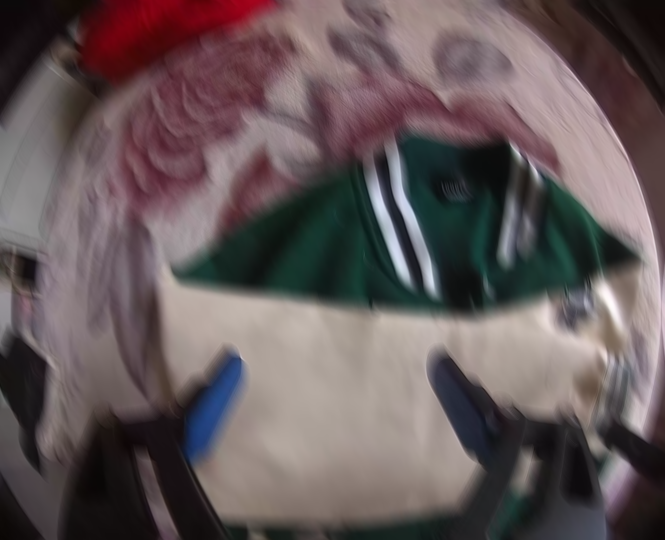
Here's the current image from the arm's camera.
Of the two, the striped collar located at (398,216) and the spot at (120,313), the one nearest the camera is the striped collar located at (398,216).
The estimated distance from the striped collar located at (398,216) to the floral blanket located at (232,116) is 0.272 meters.
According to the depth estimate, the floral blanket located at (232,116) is 0.285 meters from the camera.
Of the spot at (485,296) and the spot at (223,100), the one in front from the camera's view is the spot at (485,296).
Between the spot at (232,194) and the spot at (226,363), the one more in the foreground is the spot at (226,363).
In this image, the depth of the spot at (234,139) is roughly 0.277 meters.
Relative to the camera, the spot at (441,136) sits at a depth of 0.241 meters.
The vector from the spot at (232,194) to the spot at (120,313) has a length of 0.226 meters.
